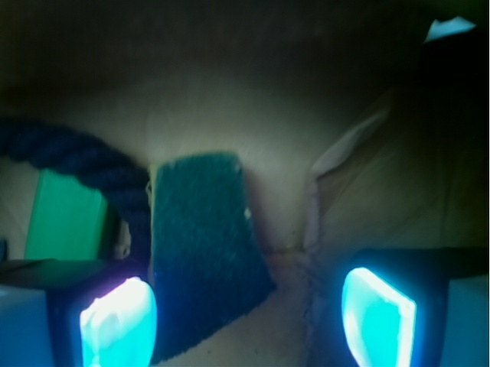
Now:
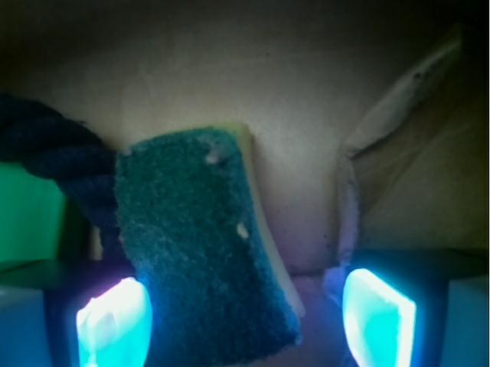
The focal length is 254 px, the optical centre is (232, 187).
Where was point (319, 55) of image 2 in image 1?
[291, 100]
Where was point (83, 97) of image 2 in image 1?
[115, 119]
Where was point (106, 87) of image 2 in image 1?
[134, 113]
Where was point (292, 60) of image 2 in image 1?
[272, 102]
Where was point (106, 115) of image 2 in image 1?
[134, 134]
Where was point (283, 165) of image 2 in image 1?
[264, 176]
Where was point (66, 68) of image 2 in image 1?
[100, 95]
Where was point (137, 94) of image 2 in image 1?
[158, 120]
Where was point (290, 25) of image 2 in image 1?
[271, 77]
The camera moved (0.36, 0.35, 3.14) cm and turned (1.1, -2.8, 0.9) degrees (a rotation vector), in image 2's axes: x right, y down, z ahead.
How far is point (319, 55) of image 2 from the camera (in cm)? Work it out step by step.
In image 1: (291, 100)
Lens distortion: small
With the camera's turn undone = (291, 100) rotated by (-1.1, 2.8, -0.9) degrees = (302, 103)
Parallax in y = 103 - 55 = 48 px
Pixels from centre = 103 - 187 = -84 px
Depth = (focal length · move down - pixels from centre · move ahead) / parallax = (254 · 0.35 - (-84) · 3.14) / 48 = (88.9 - (-263.76)) / 48 = 352.66 / 48 = 7.3 cm
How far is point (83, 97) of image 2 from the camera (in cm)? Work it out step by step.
In image 1: (115, 119)
Lens distortion: too large to triangulate
Estimated depth ≈ 8.6 cm
